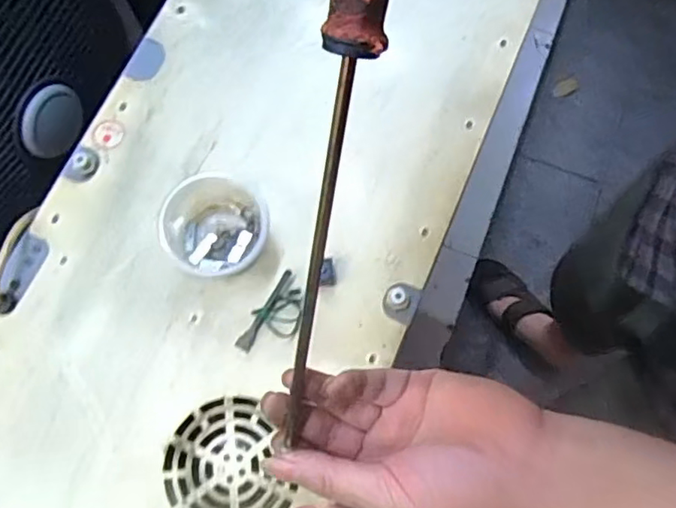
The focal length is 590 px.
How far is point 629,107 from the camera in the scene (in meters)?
1.475

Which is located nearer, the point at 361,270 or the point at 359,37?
the point at 359,37

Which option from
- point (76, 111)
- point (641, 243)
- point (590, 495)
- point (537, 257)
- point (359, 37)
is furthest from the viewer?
point (537, 257)

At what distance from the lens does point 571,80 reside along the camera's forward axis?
1.469 meters

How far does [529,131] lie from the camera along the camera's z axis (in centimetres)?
143.3

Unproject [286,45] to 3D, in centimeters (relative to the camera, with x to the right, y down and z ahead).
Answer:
(-4.6, -18.6, 52.6)

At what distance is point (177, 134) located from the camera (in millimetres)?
496

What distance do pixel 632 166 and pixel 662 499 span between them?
132.3 centimetres

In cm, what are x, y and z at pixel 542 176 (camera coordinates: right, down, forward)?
(49.1, -18.5, 141.3)

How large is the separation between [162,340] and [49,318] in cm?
8.8

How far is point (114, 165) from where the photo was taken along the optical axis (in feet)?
1.585

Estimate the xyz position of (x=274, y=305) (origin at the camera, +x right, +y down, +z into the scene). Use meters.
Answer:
(-0.048, 0.039, 0.450)

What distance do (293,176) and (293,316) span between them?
0.119 m

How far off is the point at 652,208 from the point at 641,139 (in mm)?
1001

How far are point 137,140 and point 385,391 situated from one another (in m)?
0.309

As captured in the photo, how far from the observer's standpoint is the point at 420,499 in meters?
0.277

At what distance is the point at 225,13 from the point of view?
0.524 meters

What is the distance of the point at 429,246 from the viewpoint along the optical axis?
469 millimetres

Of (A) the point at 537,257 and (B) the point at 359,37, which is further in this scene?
(A) the point at 537,257

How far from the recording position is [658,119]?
57.34 inches

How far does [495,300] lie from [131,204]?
0.971m

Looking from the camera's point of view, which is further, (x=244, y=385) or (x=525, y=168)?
(x=525, y=168)

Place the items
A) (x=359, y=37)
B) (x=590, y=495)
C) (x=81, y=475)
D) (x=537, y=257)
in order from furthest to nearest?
1. (x=537, y=257)
2. (x=81, y=475)
3. (x=590, y=495)
4. (x=359, y=37)
